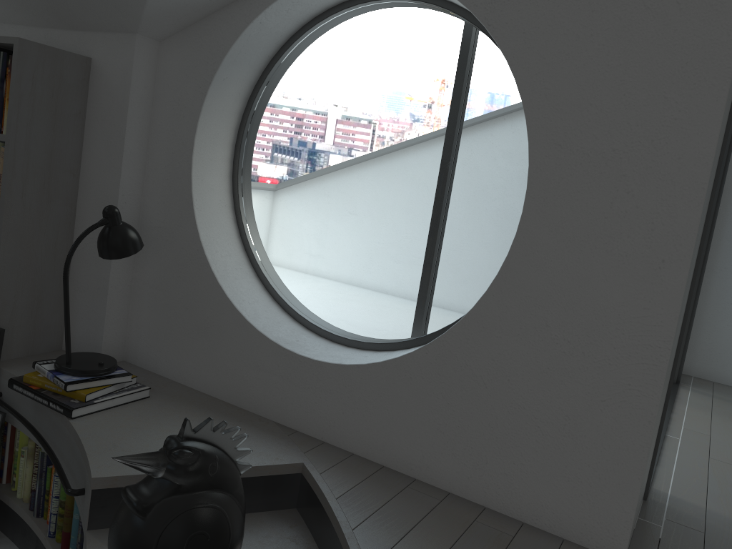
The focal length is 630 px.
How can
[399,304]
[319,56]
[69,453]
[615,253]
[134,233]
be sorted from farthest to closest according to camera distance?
[319,56], [399,304], [134,233], [69,453], [615,253]

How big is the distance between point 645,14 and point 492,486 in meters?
1.55

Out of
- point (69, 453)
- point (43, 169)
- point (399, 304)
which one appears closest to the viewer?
point (69, 453)

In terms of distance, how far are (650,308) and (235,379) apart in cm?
164

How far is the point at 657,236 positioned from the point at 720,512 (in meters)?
1.24

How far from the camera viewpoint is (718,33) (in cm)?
176

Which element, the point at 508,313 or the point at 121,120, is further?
the point at 121,120

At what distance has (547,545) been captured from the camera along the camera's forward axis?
1959 mm

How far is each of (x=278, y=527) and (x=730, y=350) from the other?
364 centimetres

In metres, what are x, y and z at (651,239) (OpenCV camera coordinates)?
(0.84, -0.05, 1.86)

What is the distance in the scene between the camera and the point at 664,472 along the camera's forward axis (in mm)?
2675

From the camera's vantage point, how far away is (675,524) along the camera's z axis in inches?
87.7

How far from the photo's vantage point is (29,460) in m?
2.61

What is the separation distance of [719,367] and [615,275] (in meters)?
3.14

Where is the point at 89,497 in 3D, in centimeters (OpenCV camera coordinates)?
(-84, 74, 194)

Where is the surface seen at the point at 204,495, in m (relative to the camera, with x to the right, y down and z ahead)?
(-0.38, 0.57, 1.51)

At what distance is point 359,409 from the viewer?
7.77 feet

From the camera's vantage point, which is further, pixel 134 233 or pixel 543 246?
pixel 134 233

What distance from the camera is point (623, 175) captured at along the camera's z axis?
189 cm

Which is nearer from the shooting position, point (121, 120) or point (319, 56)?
point (121, 120)

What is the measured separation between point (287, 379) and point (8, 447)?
50.6 inches

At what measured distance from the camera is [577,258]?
1.97 meters

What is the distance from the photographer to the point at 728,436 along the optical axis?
3.30 metres
